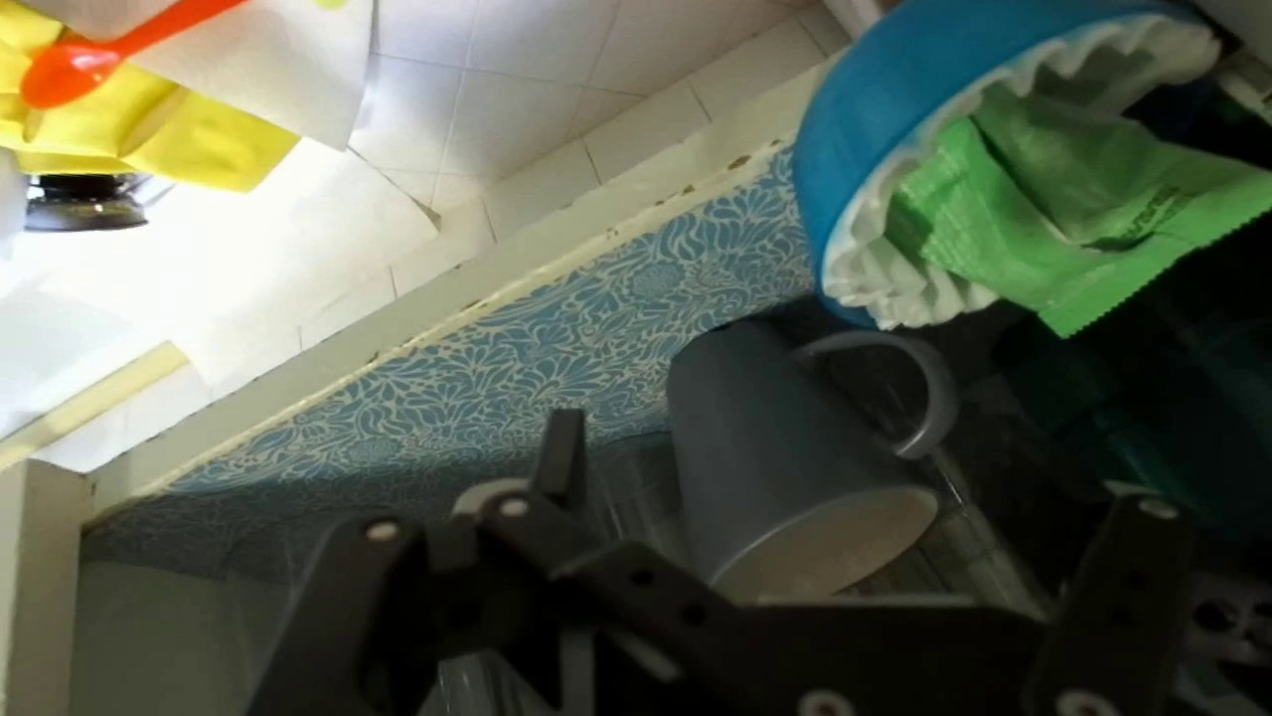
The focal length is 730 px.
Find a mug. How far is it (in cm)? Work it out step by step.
Location: (764, 447)
Endpoints: (676, 460), (919, 460)
Size in pixels = 919 − 676 = 243 px
Real size ≈ 9.4 cm
Distance = focal length × real size / size in pixels = 730 × 9.4 / 243 = 28.2 cm
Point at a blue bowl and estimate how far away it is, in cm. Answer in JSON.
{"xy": [904, 109], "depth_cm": 18.4}
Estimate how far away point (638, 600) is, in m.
0.09
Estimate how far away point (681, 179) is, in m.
0.24
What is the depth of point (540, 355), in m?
0.29
